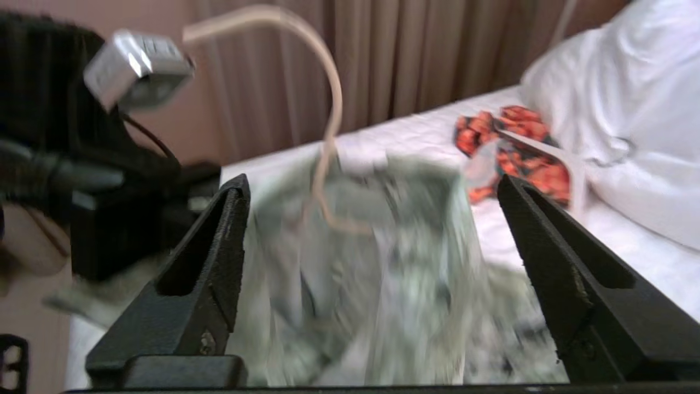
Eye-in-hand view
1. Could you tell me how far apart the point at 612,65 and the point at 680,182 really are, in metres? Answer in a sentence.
The 3D distance between the point at 612,65 and the point at 680,182 comes to 0.333 m.
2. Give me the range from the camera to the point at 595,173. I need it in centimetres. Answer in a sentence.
The point at 595,173 appears at a camera distance of 76.5 cm.
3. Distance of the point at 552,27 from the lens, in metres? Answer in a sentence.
Looking through the camera, the point at 552,27 is about 1.453 m away.
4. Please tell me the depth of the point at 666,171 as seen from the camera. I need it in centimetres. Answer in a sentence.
The distance between the lens and the point at 666,171 is 67.0 cm.
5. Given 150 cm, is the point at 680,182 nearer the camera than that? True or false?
True
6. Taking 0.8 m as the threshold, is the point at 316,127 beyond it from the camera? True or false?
True
